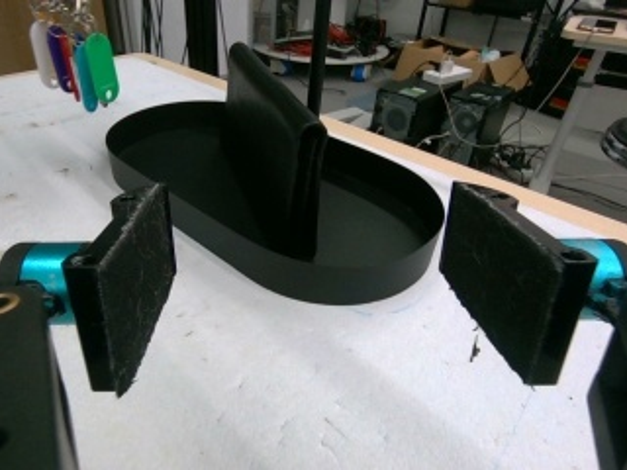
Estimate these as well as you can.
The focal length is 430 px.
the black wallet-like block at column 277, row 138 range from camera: 10.3 inches
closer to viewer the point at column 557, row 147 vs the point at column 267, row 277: the point at column 267, row 277
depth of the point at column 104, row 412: 7.1 inches
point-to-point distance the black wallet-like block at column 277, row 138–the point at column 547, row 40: 102.8 inches
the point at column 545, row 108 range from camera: 98.0 inches
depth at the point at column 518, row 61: 95.2 inches
